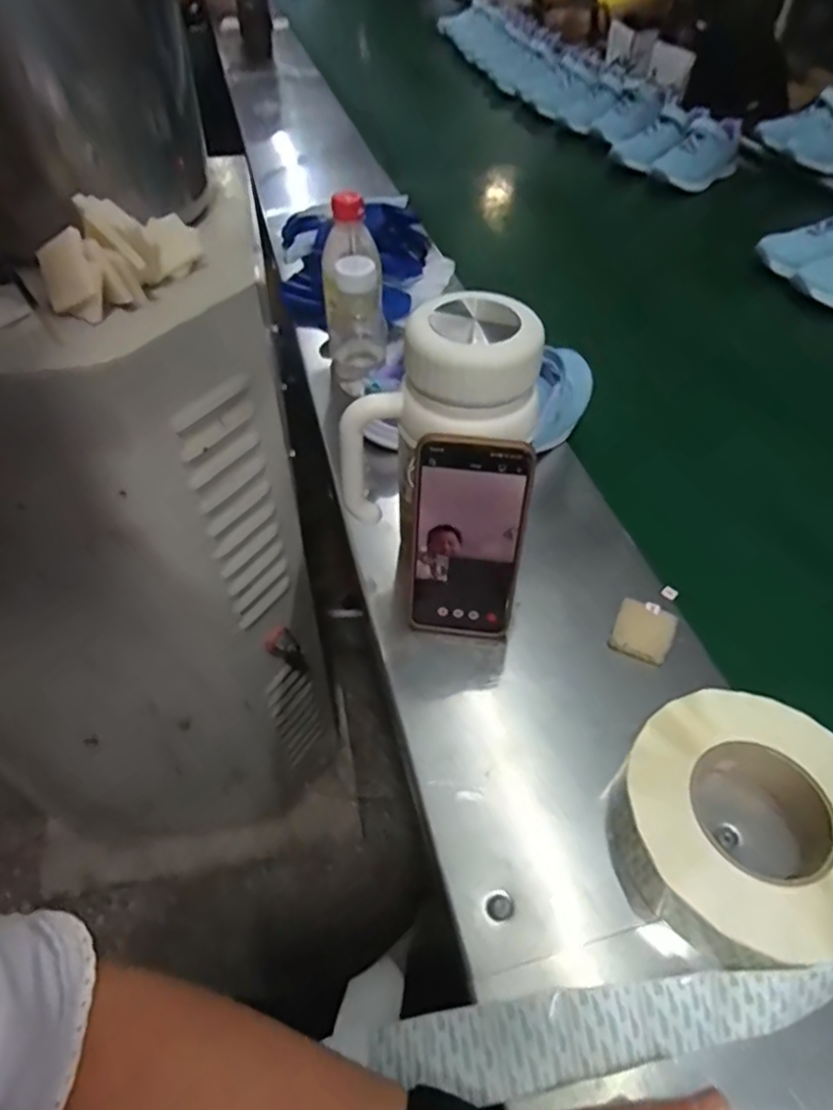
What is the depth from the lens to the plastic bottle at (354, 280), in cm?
63.8
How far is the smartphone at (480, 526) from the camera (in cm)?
44.2
